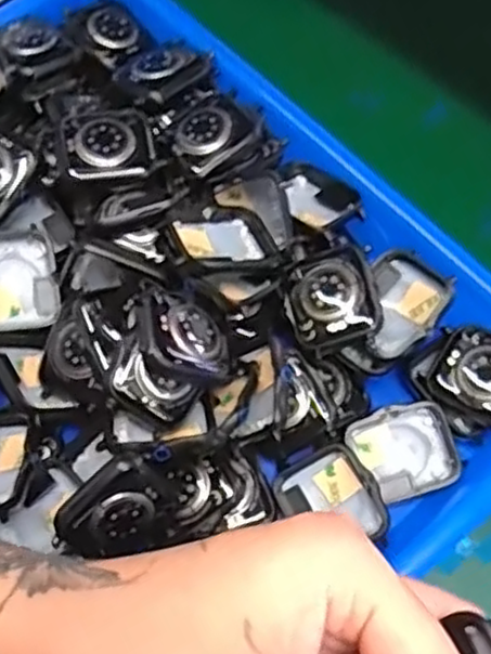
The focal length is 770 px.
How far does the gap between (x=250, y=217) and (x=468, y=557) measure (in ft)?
0.56

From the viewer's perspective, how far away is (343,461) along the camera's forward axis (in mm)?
315

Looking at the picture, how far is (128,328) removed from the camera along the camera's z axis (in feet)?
0.99

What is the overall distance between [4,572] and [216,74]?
26.7 centimetres

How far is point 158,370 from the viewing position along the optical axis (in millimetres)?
292

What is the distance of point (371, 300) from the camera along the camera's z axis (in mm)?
326

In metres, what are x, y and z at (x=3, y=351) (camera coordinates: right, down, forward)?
(-0.103, 0.011, 0.324)

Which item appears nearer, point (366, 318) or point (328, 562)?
point (328, 562)

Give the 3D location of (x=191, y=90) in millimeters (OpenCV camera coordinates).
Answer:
(-26, -107, 375)

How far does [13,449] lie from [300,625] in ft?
0.58

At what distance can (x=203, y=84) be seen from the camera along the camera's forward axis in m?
0.38

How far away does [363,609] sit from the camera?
0.17 metres

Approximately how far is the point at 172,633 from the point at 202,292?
0.17 m

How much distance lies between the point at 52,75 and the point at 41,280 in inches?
4.12

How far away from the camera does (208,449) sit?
293 mm

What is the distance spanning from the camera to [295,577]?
175mm

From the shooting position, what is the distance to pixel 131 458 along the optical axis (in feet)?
0.91

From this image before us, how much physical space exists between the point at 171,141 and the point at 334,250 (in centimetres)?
9.0

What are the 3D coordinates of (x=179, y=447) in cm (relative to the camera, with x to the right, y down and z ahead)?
(-2.5, 4.7, 28.8)
